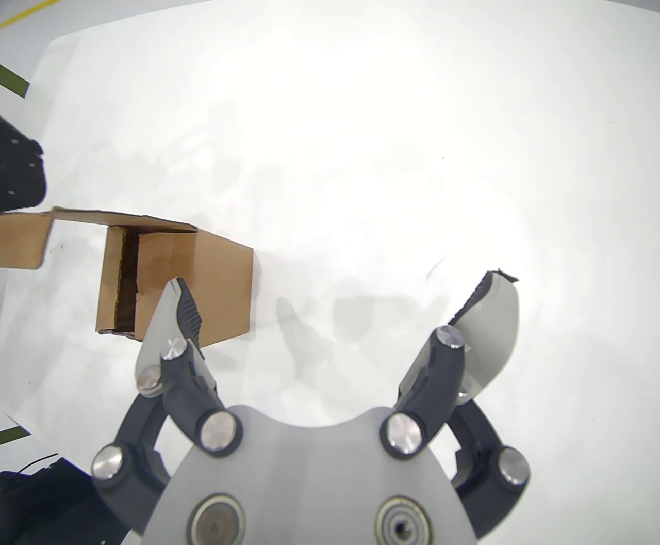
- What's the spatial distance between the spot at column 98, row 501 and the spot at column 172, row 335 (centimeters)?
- 81.8 centimeters.
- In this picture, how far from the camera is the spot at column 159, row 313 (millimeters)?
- 91 millimeters.
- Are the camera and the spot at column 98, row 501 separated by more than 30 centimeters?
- Yes.
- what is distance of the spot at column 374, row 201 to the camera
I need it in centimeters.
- 21.5 centimeters.
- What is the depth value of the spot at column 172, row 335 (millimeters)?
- 83 millimeters.
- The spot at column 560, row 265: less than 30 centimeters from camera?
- Yes.
